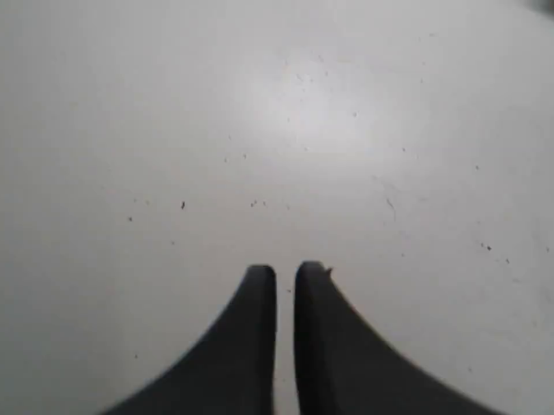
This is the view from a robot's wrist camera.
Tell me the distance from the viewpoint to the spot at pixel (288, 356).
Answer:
116 millimeters
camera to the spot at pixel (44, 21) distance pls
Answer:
322 millimeters
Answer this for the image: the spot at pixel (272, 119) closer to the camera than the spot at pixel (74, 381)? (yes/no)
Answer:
No
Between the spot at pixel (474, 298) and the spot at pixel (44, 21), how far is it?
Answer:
300 millimeters
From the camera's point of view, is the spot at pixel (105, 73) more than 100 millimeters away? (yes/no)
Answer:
Yes
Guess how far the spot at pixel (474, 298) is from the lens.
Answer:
267 millimeters
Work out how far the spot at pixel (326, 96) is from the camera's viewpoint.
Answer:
305 millimeters
